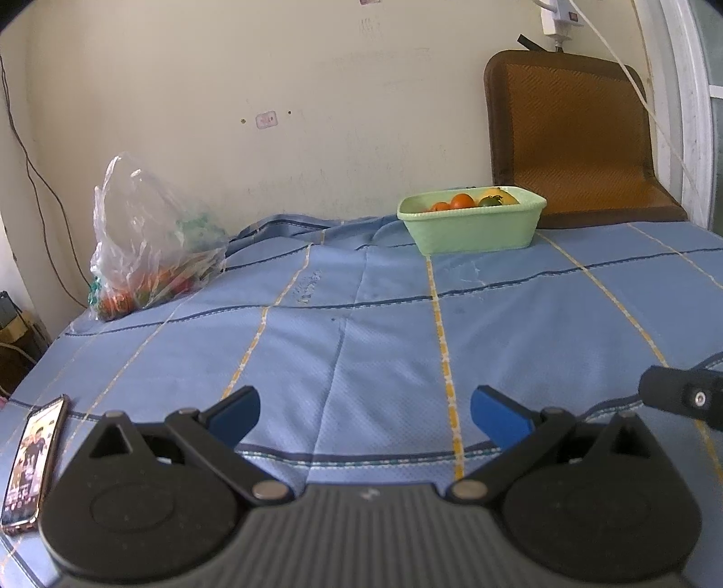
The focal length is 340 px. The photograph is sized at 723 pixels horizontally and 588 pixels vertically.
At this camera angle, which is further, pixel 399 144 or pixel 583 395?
pixel 399 144

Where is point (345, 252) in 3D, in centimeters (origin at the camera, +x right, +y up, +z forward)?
(-3.1, 7.4, 41.9)

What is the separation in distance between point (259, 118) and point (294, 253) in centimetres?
23.2

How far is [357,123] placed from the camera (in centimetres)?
45.7

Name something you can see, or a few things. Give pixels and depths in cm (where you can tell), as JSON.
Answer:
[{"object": "clear plastic bag", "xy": [149, 244]}, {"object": "blue checked tablecloth", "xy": [362, 326], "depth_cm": 26.6}, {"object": "yellow fruit", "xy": [499, 196], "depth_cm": 34.6}, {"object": "phone", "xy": [34, 462]}, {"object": "pale green basin", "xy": [475, 229], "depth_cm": 33.4}, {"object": "brown woven mat", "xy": [574, 136], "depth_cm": 42.9}]

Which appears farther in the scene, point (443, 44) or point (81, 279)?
point (81, 279)

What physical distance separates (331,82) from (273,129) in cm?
11.7

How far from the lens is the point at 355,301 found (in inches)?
12.03

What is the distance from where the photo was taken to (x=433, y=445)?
0.521 ft

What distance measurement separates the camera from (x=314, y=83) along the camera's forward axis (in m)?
0.421

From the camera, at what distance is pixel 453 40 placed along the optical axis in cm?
38.1

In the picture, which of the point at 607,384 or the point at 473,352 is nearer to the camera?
the point at 607,384

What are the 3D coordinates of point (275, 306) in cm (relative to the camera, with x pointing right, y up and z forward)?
(-9.4, 0.4, 32.6)

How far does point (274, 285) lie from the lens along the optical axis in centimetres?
37.8

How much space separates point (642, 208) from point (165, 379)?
0.656 metres

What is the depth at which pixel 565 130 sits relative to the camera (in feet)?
1.396

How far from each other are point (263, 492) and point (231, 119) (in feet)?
1.812

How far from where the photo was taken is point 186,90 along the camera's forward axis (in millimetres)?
405
